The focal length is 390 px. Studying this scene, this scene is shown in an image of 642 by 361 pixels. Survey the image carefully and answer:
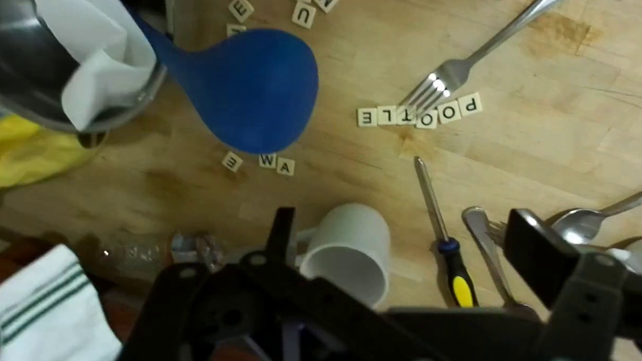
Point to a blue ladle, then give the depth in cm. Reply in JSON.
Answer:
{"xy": [259, 94], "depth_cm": 24.2}

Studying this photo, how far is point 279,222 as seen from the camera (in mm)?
142

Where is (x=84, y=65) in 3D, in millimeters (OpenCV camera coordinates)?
(-151, -74, 252)

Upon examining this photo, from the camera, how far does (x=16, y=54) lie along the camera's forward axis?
1.063 ft

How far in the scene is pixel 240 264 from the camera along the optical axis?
0.11m

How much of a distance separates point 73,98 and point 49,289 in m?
0.21

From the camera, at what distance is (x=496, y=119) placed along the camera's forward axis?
363 mm

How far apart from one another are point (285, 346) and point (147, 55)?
23.8 cm

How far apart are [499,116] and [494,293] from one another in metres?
0.21

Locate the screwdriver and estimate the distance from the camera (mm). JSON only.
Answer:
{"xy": [454, 265], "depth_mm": 422}

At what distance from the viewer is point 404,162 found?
1.312ft

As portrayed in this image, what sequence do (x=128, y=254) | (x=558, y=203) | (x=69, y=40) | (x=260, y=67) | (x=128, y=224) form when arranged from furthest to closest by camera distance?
(x=128, y=224) > (x=128, y=254) > (x=558, y=203) > (x=69, y=40) > (x=260, y=67)

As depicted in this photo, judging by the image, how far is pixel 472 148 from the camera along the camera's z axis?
378 mm

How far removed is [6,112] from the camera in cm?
46.5

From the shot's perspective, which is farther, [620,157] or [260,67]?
[620,157]

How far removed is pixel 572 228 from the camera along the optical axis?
381 millimetres

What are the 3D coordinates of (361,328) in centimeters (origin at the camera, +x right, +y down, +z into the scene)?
(0.8, 3.1, 8.1)

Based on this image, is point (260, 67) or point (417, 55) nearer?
point (260, 67)

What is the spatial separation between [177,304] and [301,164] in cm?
33.4
